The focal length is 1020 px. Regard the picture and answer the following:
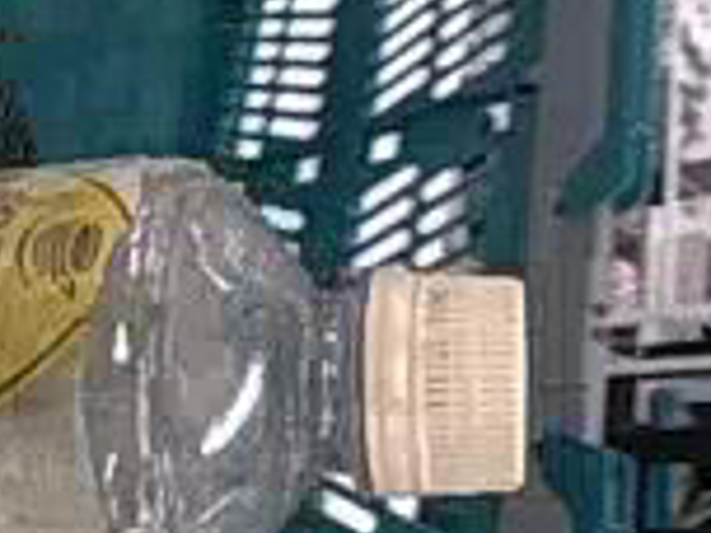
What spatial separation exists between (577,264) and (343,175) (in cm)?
13.5

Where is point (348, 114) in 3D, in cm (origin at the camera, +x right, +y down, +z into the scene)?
(-0.2, -6.4, 44.6)

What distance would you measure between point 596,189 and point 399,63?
127mm

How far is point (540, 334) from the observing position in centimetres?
33.2

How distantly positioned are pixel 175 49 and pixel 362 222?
0.521ft

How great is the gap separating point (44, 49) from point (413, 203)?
185mm

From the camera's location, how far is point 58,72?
0.47 meters

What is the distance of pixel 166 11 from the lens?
1.685ft

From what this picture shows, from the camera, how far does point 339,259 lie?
1.384 ft

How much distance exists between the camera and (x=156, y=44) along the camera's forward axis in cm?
50.8

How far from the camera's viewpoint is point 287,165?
0.47 m

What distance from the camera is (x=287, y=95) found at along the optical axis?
0.48 m

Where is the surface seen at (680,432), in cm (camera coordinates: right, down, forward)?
(45.5, 23.2, 138.3)

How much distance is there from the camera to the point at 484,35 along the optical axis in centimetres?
39.9

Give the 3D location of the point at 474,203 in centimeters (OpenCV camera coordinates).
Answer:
(4.4, -2.3, 37.6)

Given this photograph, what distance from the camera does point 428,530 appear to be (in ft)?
1.12
